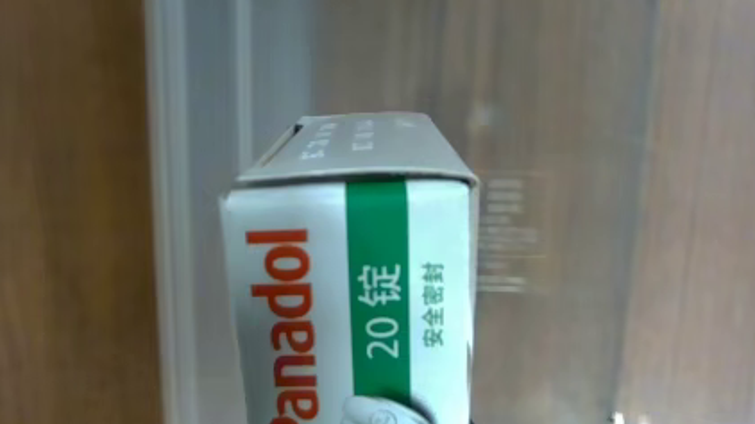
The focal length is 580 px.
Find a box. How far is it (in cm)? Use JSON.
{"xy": [346, 326], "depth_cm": 5.7}
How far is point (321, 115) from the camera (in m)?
0.200
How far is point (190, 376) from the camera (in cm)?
22.1
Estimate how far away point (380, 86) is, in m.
0.196
